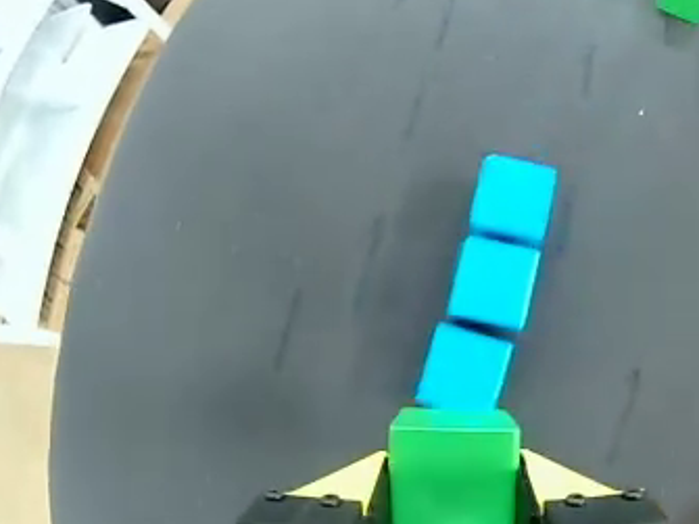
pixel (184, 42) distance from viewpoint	289 mm
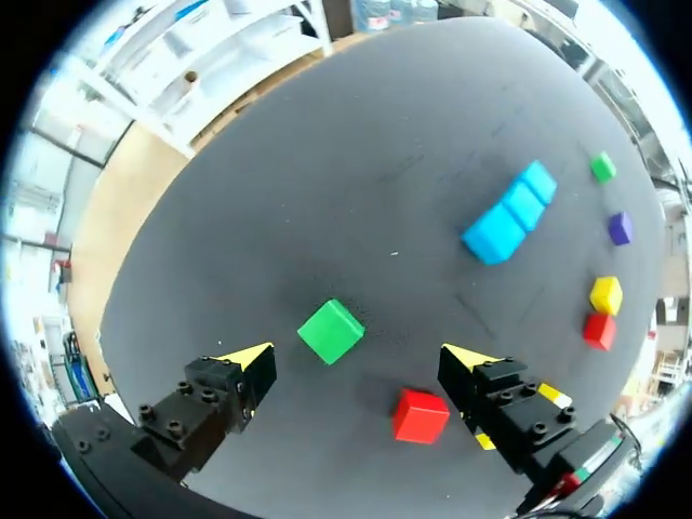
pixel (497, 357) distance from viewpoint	152 mm
